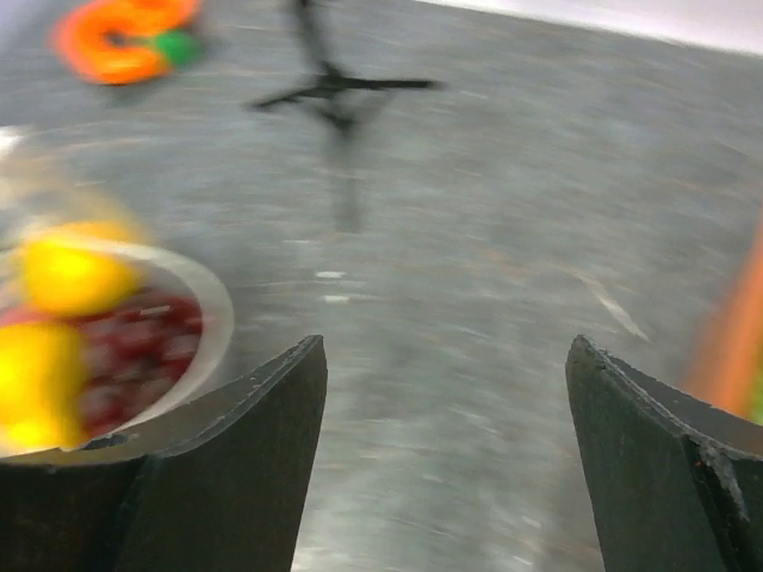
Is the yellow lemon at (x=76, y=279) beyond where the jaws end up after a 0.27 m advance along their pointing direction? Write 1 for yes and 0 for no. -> 0
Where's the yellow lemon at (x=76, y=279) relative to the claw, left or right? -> left
